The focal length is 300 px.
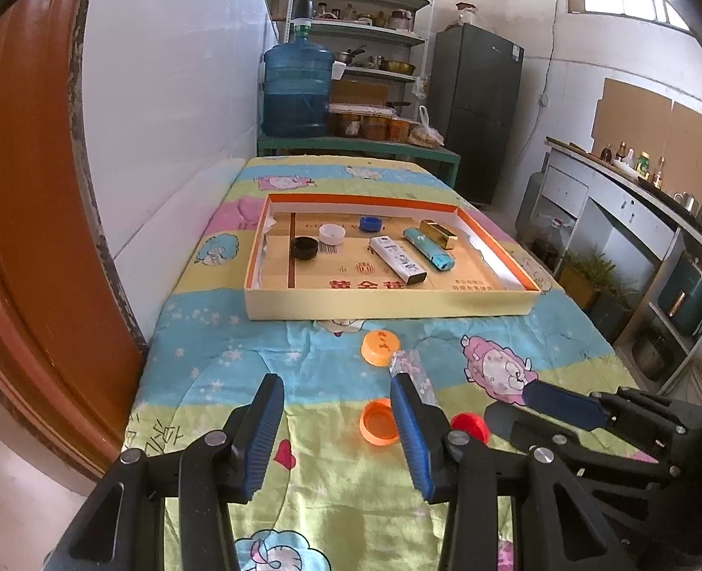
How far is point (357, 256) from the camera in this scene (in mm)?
333

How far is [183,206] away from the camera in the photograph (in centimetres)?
30.1

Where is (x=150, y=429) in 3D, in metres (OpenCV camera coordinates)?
(-0.131, 0.093, 0.145)

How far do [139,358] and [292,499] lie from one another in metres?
0.167

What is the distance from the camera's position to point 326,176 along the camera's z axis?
61.2 centimetres

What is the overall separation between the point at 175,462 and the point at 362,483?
11.7cm

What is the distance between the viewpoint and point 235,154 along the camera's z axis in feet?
1.880

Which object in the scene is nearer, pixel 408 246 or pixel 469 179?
pixel 408 246

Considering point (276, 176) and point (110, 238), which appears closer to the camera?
point (110, 238)

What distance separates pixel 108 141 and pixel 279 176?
0.479m

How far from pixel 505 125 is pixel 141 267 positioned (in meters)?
2.468

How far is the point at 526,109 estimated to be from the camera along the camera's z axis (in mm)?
1767

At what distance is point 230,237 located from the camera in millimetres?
351

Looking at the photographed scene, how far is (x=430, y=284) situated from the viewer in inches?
12.31

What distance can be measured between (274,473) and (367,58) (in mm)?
2494

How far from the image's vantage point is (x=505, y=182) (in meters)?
2.174

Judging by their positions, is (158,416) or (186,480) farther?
(158,416)

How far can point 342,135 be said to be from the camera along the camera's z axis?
1.066 meters

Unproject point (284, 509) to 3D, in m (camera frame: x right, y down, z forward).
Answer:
(-0.035, 0.122, 0.125)

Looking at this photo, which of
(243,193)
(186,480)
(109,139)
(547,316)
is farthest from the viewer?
(243,193)

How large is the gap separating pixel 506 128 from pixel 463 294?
2308 millimetres

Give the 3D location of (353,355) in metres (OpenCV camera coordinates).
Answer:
(0.002, 0.053, 0.224)

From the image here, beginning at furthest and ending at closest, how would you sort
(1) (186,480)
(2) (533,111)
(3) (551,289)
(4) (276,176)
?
(2) (533,111)
(4) (276,176)
(3) (551,289)
(1) (186,480)
